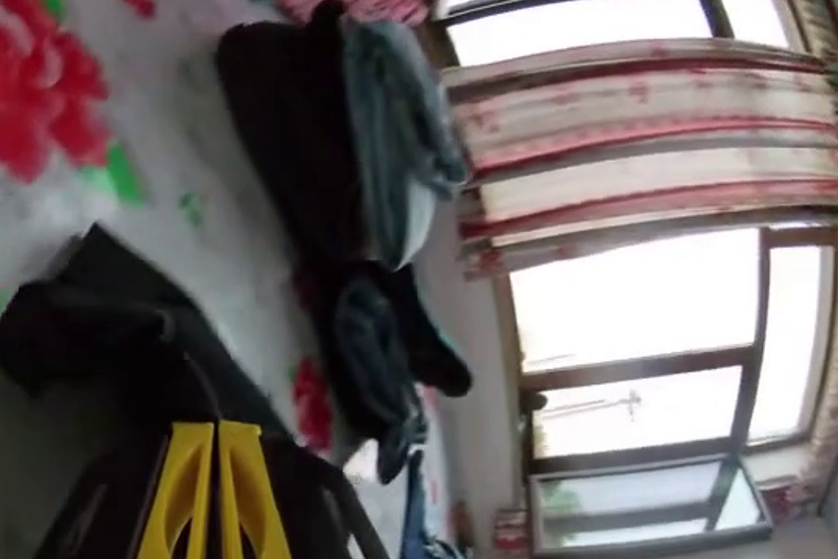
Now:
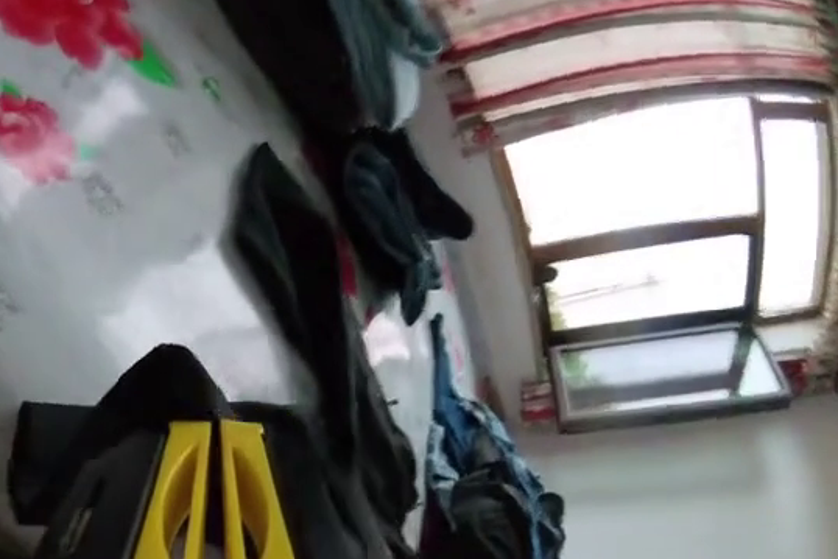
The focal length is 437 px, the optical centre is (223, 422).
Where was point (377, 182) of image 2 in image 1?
[371, 328]
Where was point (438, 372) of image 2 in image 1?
[410, 516]
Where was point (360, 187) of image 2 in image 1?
[352, 332]
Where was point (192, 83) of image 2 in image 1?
[167, 200]
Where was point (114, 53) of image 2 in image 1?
[63, 158]
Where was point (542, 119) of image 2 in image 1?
[552, 247]
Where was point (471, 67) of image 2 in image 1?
[486, 188]
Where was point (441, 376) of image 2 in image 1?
[413, 518]
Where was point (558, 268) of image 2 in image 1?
[547, 397]
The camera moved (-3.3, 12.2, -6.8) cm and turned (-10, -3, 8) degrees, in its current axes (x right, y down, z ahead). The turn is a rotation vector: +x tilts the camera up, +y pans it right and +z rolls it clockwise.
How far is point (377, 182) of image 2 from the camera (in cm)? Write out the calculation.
Same point in image 1: (371, 328)
Lens distortion: too large to triangulate
Depth by eye ≈ 62.7 cm
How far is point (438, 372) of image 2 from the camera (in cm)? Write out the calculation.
Same point in image 1: (410, 516)
Lens distortion: too large to triangulate
Depth by eye ≈ 115.6 cm
